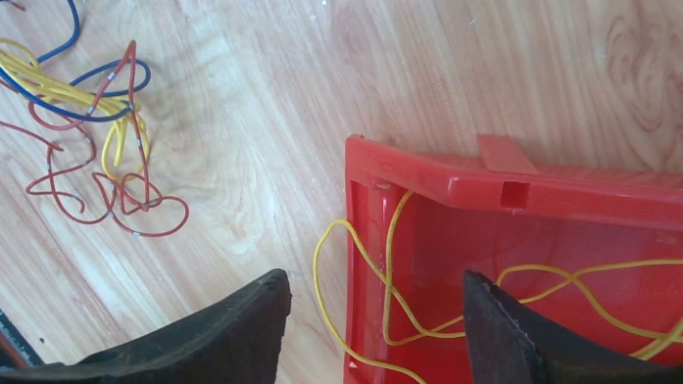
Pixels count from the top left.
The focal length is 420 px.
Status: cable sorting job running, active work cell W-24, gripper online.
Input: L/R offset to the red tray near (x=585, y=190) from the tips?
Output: Around 0.054 metres to the right.
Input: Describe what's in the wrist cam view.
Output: Two dark gripper fingers are over a red bin with yellow cable in it, and a tangle of red, blue and yellow wires lies on a wood-grain surface nearby.
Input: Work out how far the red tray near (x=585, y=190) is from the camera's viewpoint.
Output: About 0.103 metres from the camera.
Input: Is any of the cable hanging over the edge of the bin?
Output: Yes, a yellow loop is.
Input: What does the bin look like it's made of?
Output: It looks like it's made of plastic.
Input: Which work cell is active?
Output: Work cell W-24.
